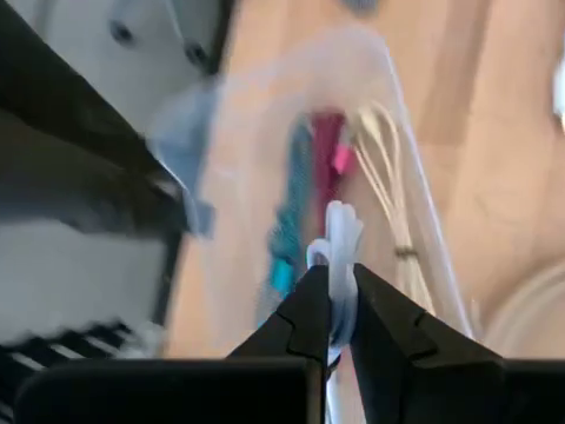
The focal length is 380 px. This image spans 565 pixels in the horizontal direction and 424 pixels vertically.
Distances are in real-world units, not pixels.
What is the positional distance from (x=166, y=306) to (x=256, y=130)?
0.525 feet

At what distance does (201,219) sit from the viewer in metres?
0.30

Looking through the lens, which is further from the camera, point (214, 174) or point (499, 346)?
point (214, 174)

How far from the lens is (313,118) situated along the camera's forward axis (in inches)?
10.82

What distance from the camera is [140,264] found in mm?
1401

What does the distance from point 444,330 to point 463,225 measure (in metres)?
0.18

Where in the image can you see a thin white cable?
(339, 242)

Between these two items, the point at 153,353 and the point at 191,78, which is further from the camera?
the point at 191,78

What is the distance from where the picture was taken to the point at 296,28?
0.29m

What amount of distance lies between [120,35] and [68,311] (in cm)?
112.5

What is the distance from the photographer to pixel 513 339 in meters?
0.20

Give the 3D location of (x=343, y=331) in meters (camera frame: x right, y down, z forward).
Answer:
(0.014, 0.028, 0.089)

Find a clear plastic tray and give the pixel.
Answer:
(407, 177)

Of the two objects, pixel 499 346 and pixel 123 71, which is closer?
pixel 499 346

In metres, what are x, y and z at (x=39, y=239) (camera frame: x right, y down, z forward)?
(-1.031, 0.117, 1.646)

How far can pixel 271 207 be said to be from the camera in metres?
0.28

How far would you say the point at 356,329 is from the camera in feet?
0.28

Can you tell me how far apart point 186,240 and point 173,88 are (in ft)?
4.19

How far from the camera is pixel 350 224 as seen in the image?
0.11 metres
